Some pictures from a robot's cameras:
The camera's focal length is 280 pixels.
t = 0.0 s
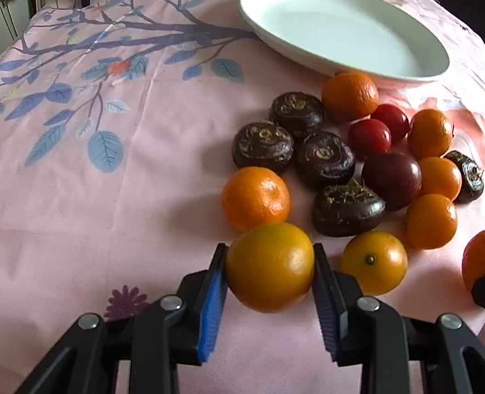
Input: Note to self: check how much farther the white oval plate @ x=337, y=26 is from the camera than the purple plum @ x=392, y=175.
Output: ~139 millimetres
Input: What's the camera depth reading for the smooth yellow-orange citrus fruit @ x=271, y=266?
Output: ~98 millimetres
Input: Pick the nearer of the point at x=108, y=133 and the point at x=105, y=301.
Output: The point at x=105, y=301
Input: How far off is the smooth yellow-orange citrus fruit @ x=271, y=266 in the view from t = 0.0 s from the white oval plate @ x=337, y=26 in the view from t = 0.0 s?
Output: ~319 millimetres
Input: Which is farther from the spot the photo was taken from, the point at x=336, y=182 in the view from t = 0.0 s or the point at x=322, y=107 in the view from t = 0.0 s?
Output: The point at x=322, y=107 in the view from t = 0.0 s
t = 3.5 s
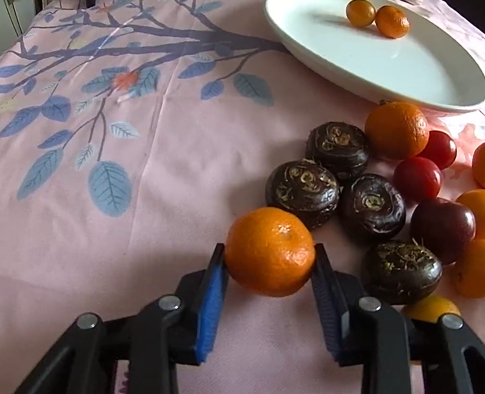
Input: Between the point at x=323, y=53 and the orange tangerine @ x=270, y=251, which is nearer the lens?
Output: The orange tangerine @ x=270, y=251
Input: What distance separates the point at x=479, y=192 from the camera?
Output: ~135 millimetres
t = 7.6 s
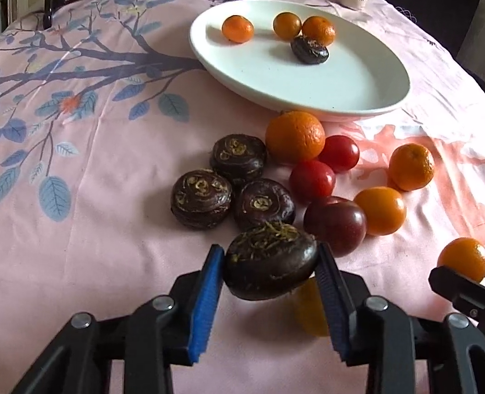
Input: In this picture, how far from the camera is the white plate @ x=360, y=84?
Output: ~280 millimetres
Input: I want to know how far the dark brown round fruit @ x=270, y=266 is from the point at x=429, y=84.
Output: ~378 millimetres
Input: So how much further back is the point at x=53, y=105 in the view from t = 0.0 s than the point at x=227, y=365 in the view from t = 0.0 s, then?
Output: ~96 millimetres
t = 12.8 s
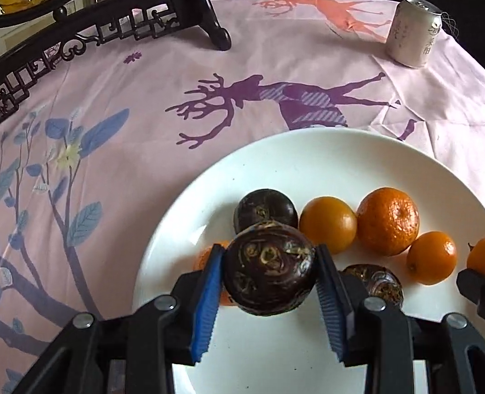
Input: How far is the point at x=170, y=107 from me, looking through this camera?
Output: ~260 millimetres
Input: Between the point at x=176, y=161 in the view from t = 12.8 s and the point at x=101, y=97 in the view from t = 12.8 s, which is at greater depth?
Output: The point at x=101, y=97 in the view from t = 12.8 s
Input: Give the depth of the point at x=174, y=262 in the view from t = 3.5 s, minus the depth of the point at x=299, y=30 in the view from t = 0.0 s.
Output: -132 millimetres
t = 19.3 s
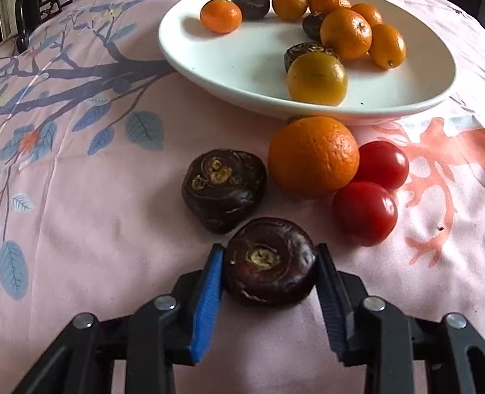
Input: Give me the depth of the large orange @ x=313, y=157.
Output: ~116 millimetres
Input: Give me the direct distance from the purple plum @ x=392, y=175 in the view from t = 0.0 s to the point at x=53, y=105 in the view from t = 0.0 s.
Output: ~286 millimetres
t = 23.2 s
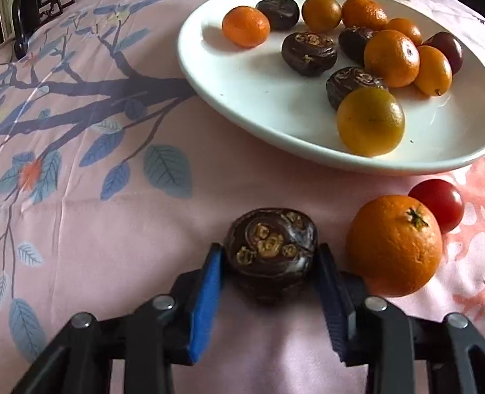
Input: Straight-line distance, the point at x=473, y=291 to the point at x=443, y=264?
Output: ~25 millimetres
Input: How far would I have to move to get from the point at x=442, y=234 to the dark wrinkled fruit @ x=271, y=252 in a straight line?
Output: ~93 millimetres
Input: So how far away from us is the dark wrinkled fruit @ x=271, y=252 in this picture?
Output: ~110 millimetres
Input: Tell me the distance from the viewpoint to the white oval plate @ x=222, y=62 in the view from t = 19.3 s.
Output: ~199 millimetres
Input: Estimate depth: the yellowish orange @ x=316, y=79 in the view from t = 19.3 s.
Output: ~141 millimetres
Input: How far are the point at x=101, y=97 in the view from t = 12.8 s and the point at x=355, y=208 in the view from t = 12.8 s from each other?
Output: ~289 millimetres
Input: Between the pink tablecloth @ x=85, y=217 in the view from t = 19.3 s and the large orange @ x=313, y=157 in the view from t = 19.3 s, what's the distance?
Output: ~127 millimetres
